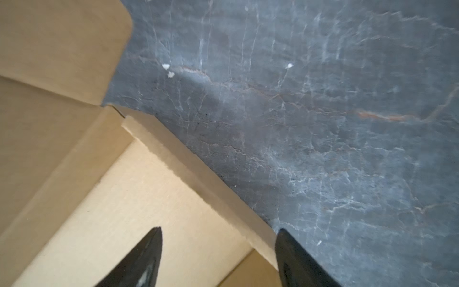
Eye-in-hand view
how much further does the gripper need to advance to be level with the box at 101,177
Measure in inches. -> about 2.3 inches
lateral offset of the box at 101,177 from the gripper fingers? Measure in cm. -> 10.7 centimetres left
